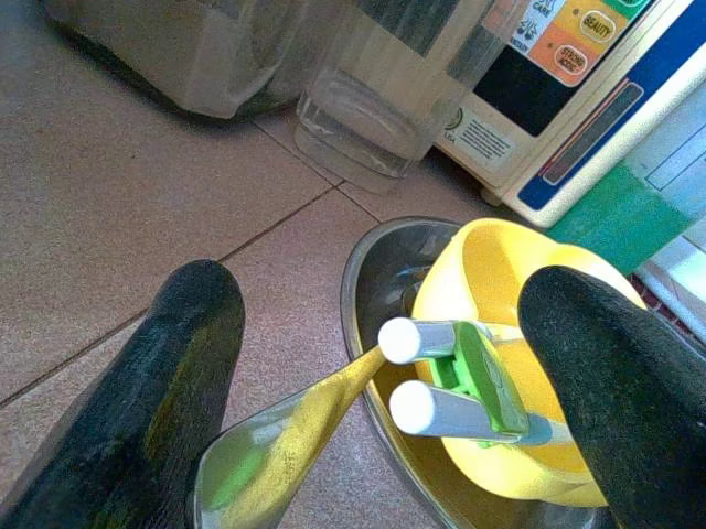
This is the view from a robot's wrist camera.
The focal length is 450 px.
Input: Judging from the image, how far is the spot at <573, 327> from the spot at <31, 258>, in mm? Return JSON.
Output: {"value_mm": 156}
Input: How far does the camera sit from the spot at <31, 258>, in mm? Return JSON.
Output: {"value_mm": 141}
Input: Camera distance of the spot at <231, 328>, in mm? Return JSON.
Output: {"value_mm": 89}
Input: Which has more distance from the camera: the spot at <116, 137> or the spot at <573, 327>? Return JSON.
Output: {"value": "spot at <116, 137>"}
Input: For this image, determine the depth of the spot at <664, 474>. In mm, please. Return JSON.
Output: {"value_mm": 61}
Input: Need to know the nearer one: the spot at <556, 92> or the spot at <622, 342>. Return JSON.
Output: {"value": "spot at <622, 342>"}
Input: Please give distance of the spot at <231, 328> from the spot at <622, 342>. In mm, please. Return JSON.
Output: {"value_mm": 70}
